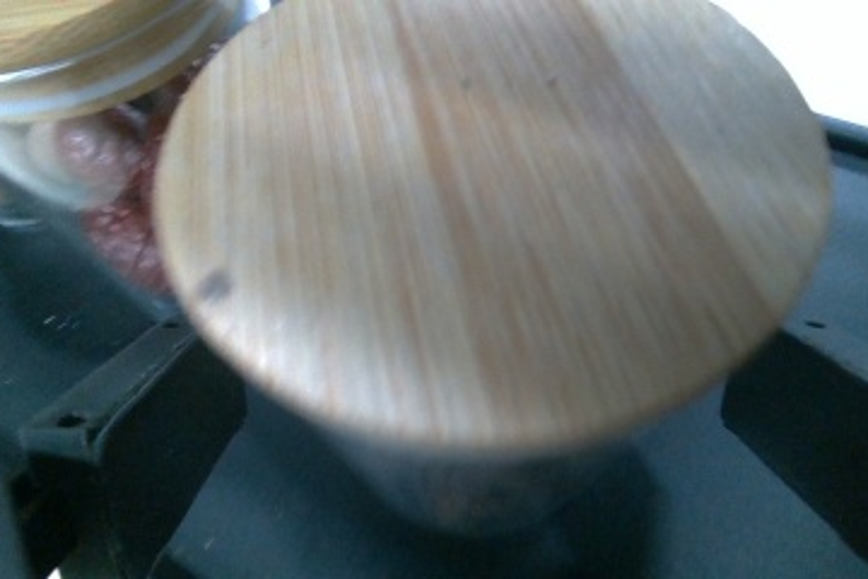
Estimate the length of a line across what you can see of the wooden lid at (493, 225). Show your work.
True size: about 6.3 cm
Edge pixels: (157, 225), (825, 225)
Size in pixels = 825 - 157 = 668 px
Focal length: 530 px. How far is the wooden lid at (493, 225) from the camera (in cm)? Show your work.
Distance from the camera = focal length * true size / size in pixels = 530 * 6.3 / 668 = 5.0 cm
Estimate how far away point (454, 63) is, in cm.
6.1
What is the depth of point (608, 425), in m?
0.040
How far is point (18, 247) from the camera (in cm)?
16.0
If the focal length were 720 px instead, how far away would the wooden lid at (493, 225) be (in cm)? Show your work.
Distance from the camera = focal length * true size / size in pixels = 720 * 6.3 / 668 = 6.8 cm
